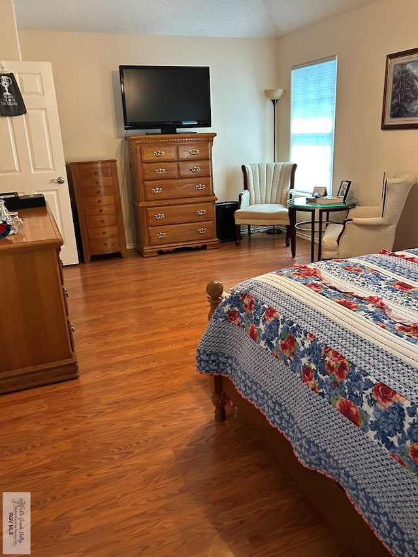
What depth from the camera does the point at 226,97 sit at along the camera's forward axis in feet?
19.3

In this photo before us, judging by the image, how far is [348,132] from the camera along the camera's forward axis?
4961 millimetres

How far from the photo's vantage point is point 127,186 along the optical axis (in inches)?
221

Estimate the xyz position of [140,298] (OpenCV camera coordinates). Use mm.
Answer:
(-605, 172, 4051)

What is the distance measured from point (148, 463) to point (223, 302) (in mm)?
791

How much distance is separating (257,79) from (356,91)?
65.1 inches

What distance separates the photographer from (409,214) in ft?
14.4

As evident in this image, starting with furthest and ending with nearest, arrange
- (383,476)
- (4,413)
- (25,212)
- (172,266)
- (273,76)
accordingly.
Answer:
1. (273,76)
2. (172,266)
3. (25,212)
4. (4,413)
5. (383,476)

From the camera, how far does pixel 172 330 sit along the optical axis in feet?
11.0

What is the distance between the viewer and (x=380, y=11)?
14.1 ft

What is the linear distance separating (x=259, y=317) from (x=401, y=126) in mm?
3304

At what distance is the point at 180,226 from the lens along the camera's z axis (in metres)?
5.46

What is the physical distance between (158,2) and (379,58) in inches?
90.4

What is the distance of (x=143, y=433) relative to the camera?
7.41 ft

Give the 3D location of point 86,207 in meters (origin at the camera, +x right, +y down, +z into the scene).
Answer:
(-1.36, -0.78, 5.11)

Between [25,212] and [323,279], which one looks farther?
[25,212]

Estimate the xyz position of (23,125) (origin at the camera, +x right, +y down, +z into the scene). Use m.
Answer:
(-1.82, -1.49, 4.51)

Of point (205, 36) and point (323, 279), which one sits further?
point (205, 36)

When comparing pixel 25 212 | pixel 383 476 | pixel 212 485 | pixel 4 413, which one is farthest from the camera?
pixel 25 212

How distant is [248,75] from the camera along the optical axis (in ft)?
19.4

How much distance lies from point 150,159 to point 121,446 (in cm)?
367

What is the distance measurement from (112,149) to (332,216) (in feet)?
8.82

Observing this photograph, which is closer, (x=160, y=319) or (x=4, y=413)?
(x=4, y=413)
